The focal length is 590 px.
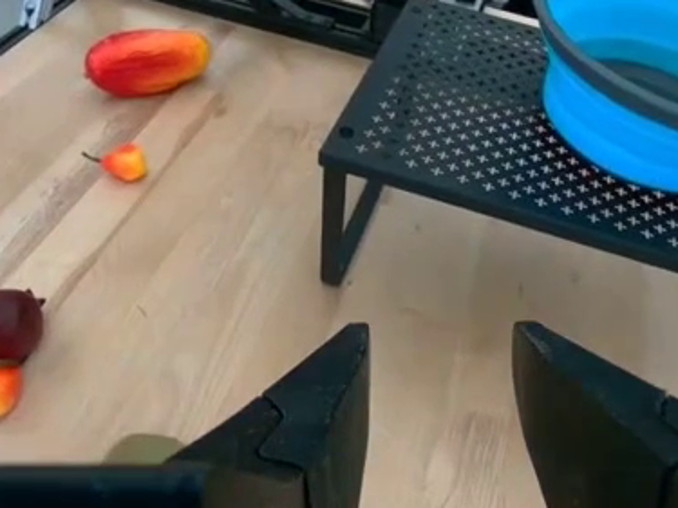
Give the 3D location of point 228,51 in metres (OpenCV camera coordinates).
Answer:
(-0.130, -0.242, 0.708)

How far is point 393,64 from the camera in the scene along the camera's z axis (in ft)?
1.48

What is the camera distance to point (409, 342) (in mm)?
458

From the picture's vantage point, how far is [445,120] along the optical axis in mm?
408

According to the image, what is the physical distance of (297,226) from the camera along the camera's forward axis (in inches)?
20.86

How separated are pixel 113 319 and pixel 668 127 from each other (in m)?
0.40

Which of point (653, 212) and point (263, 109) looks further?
point (263, 109)

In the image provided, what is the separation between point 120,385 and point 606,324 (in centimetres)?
38.7

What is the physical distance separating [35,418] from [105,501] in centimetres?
41.7

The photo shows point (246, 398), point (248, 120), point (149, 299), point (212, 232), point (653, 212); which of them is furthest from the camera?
point (248, 120)

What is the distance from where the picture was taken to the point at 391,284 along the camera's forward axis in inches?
19.49

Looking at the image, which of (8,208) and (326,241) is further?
(8,208)

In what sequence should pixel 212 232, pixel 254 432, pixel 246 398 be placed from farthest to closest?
pixel 212 232 → pixel 246 398 → pixel 254 432

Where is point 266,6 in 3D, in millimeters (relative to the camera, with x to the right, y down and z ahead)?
(-87, -304, 722)

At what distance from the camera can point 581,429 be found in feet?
0.24

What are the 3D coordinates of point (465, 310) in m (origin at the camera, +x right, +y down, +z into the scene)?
(0.107, 0.047, 0.484)

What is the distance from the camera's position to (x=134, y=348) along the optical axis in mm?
439

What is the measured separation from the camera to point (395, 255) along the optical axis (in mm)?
516

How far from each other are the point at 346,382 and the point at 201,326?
0.39m

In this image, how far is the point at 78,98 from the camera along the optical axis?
62.5 cm

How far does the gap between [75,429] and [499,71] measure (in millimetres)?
401

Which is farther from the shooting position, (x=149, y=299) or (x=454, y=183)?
(x=149, y=299)

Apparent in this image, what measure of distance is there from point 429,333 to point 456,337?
0.02 m
